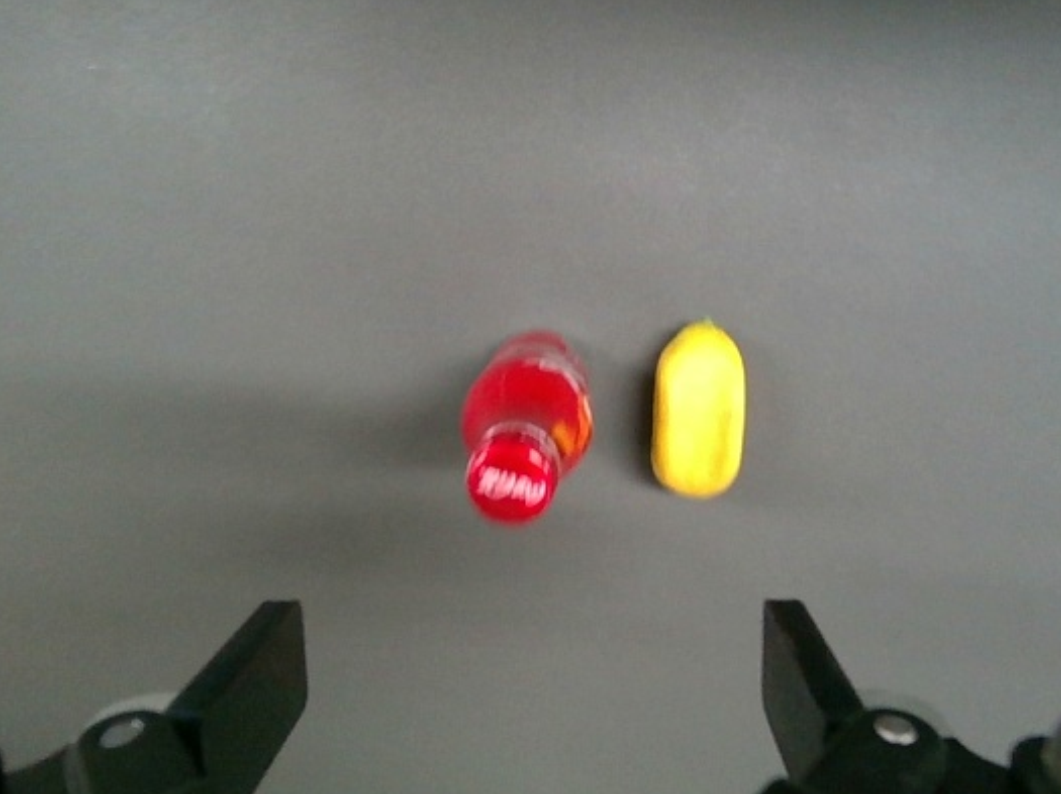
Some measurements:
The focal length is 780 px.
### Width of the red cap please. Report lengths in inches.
Looks like 1.1 in.

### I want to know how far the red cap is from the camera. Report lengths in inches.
9.2 in from the camera.

